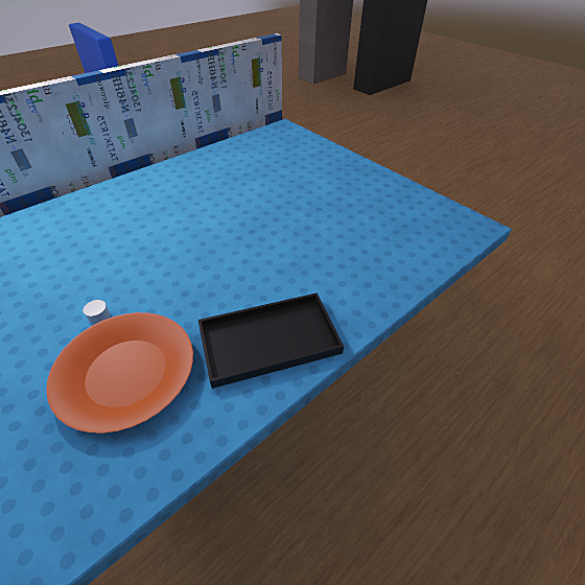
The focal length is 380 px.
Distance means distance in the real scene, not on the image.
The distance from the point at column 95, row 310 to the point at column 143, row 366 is 0.118 metres.
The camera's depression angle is 46 deg.
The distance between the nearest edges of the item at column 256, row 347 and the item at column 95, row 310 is 0.136 metres.
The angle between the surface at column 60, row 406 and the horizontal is 21 deg.
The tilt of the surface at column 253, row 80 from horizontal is 90 deg.
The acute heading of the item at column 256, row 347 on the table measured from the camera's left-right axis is 18 deg.
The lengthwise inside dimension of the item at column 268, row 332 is 0.171 metres.
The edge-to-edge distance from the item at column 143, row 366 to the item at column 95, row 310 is 0.013 metres.
